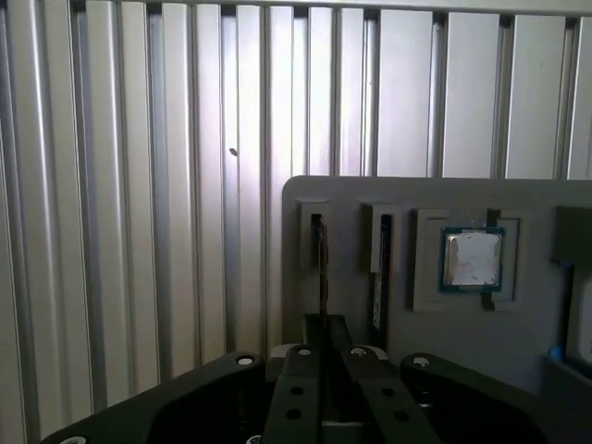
### How far apart, point to point, are the point at x=243, y=236 and the point at x=471, y=88 in centimetres?
Roughly 15.6 centimetres in a straight line.

### What distance separates the point at x=230, y=339 from the camera in centimetres?
The camera is 21.6 centimetres from the point at x=230, y=339.

### Estimate the camera's range to the point at x=243, y=236. Measure in centimetres.
21.0 centimetres or so.

### How far away does the point at x=471, y=88 sit from the point where this was shot in centimetres?
20.9 centimetres.

### Say the depth of the point at x=545, y=138. Measure in centimetres.
The point at x=545, y=138 sits about 21.4 centimetres away.

### Measure how far the point at x=545, y=138 and the point at x=230, y=339 are from each other. Measure in centimetres.
Close to 22.2 centimetres.

### Tell me how far into the scene the point at x=134, y=270 sits, measured from the camera. Measure in centimetres.
20.8 centimetres or so.

### The point at x=355, y=274: less than 30 centimetres from camera?
Yes.

